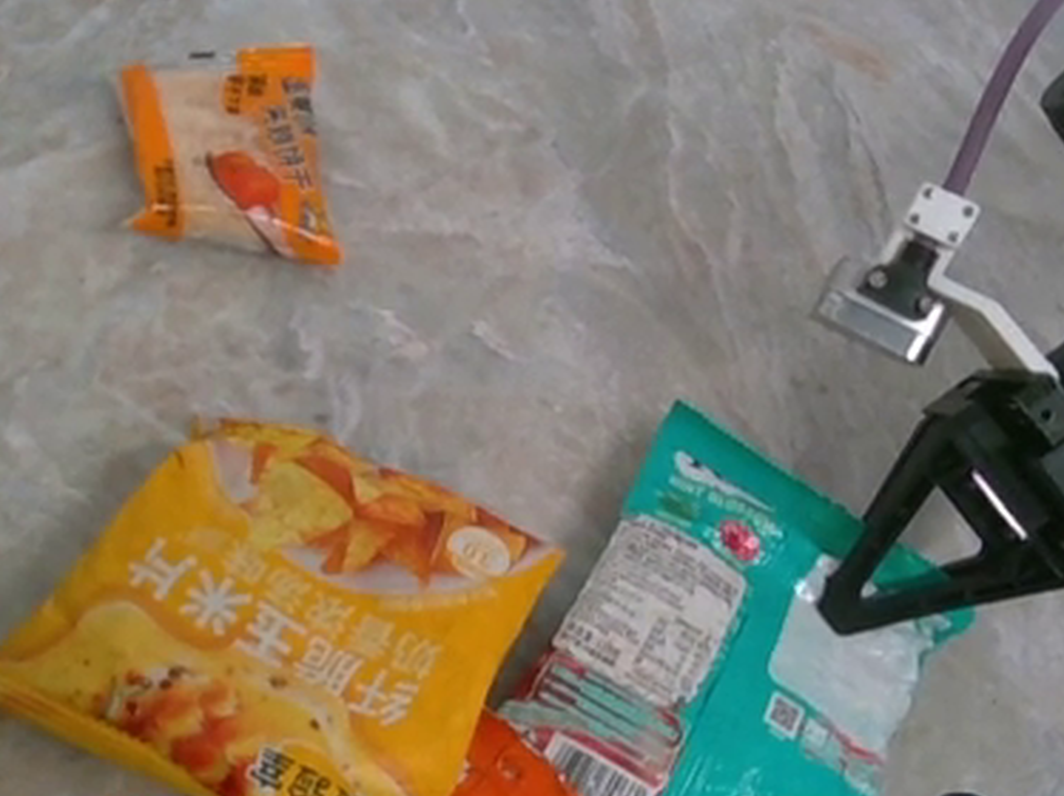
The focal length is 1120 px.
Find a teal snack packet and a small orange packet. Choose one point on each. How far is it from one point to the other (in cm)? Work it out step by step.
Teal snack packet: at (718, 726), depth ≈ 35.7 cm
Small orange packet: at (226, 129), depth ≈ 42.2 cm
Gap across the image ≈ 27.5 cm
Depth gap = 42.2 − 35.7 = 6.5 cm
Straight-line distance = √(gap across the image² + depth gap²) = √(27.5² + 6.5²) = 28.3 cm
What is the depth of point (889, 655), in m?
0.392
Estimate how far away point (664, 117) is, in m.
0.539
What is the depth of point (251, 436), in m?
0.360
